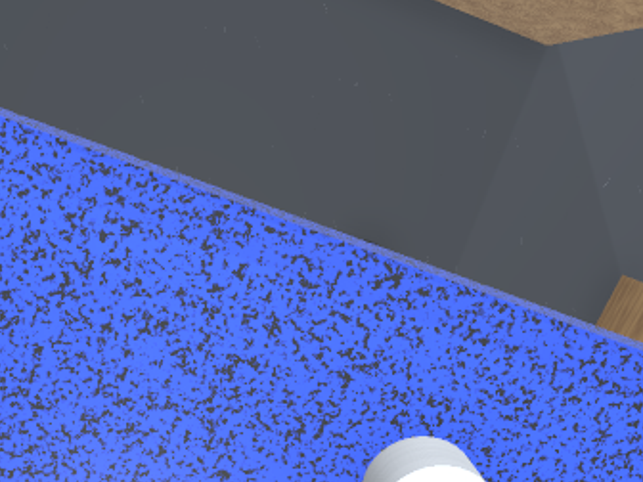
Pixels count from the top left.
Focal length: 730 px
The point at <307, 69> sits 103.6 centimeters from the camera.
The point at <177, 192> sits 22.0 centimeters from the camera.
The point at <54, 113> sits 99.2 centimeters from the camera.
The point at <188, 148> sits 102.9 centimeters from the camera.
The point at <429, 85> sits 106.6 centimeters from the camera.
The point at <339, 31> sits 103.5 centimeters from the camera.
